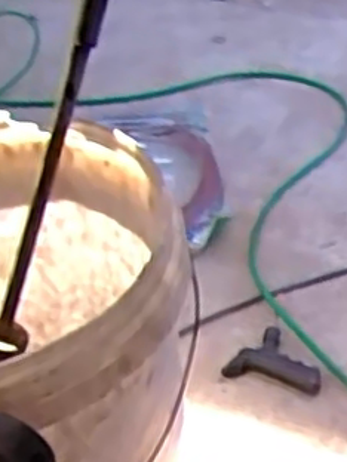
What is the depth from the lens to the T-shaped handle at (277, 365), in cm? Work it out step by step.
Opposite edges: (222, 368), (320, 388)
Actual span across the line of sight ≈ 11.2 cm
Span in pixels = √((320 - 222)² + (388 - 368)²) = 100 px
Focal length ≈ 870 px
Distance from the camera = focal length × actual span / span in pixels = 870 × 11.2 / 100 = 97.4 cm
